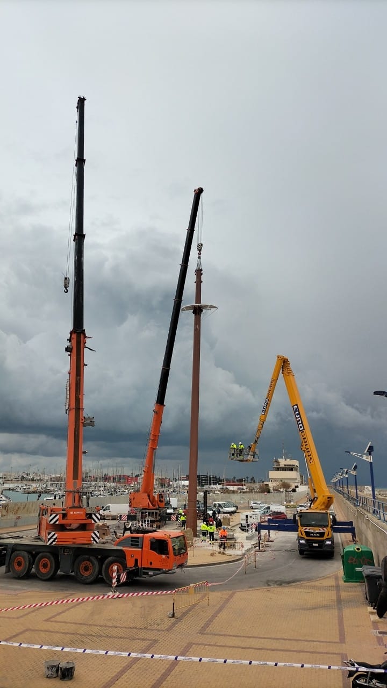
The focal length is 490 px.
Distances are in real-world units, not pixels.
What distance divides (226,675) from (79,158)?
23.2 meters

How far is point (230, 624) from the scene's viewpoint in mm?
13227

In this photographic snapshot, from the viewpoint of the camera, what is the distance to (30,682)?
9445 mm

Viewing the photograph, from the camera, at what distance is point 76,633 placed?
40.9 ft

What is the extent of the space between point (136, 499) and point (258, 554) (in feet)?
24.9

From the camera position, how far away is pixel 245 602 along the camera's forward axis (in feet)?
52.1

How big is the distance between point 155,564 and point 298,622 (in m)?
5.86

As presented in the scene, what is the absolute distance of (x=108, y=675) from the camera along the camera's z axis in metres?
9.94

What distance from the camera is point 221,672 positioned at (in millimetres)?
10062

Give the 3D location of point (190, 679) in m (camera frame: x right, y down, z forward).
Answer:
(-0.07, 6.55, 9.65)

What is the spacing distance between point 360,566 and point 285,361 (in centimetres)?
1529

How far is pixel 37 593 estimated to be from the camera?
17.1m

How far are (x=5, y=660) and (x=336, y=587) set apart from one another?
1256 cm

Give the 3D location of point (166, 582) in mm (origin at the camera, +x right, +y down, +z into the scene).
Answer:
(-1053, 9270, 19188)

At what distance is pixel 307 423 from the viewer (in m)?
30.2

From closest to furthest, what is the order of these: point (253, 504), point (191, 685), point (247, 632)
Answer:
point (191, 685) < point (247, 632) < point (253, 504)

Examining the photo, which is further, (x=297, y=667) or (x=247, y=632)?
(x=247, y=632)

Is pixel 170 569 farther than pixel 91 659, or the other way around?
pixel 170 569

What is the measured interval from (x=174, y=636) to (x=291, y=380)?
21.0 metres

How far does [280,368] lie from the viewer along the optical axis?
32375 millimetres

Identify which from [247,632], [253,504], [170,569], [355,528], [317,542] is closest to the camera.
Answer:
[247,632]

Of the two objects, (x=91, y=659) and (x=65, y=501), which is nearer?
(x=91, y=659)

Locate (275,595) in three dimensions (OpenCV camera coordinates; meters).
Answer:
(2.84, 8.72, 17.16)
